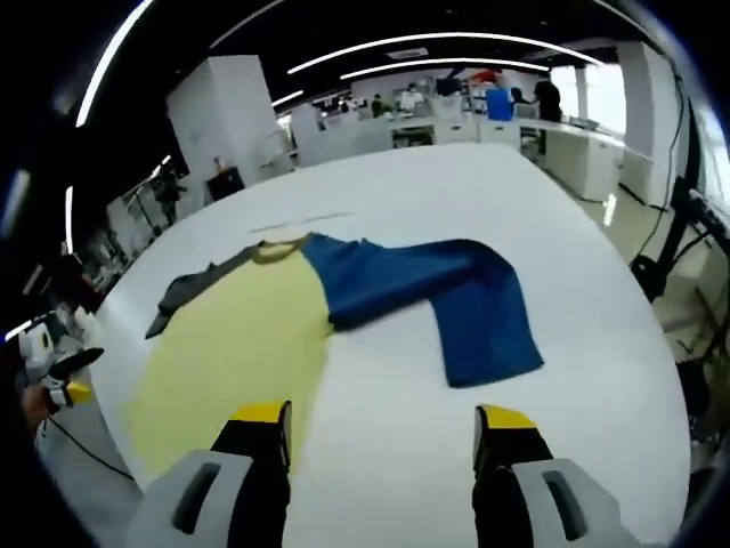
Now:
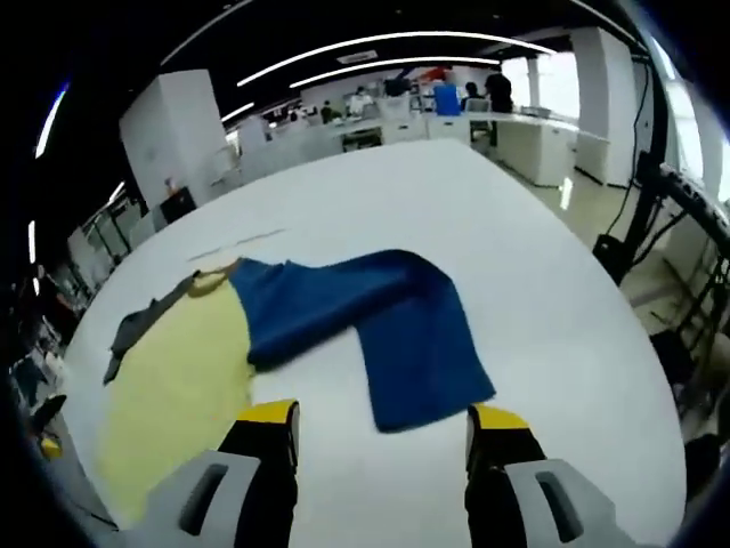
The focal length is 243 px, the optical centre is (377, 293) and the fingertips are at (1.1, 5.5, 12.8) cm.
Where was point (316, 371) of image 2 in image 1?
[391, 335]
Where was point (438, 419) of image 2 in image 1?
[500, 379]
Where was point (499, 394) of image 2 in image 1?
[546, 365]
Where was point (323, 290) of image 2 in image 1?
[399, 267]
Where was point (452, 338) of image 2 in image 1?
[512, 315]
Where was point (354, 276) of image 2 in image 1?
[427, 258]
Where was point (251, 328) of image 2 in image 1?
[328, 294]
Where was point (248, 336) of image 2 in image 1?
[324, 300]
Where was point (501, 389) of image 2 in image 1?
[548, 361]
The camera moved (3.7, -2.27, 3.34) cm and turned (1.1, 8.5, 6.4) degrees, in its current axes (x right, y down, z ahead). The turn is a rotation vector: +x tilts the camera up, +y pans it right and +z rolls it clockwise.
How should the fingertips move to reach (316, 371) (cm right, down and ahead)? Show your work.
In image 1: (391, 335)
Lens distortion: too large to triangulate
Depth by eye: about 19.0 cm
Right of the camera: about -5.1 cm
Down from the camera: about 6.5 cm
Offset = (right, down, depth) - fingertips = (-5.1, 6.5, 19.0) - (1.1, 5.5, 12.8) = (-6.2, 1.0, 6.2) cm
Between the fingers? no
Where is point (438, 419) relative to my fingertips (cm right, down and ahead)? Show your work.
In image 1: (500, 379)
Lens distortion: too large to triangulate
Depth by eye: about 14.4 cm
Right of the camera: about 4.1 cm
Down from the camera: about 8.5 cm
Offset = (right, down, depth) - fingertips = (4.1, 8.5, 14.4) - (1.1, 5.5, 12.8) = (3.0, 3.0, 1.6) cm
Between the fingers? no
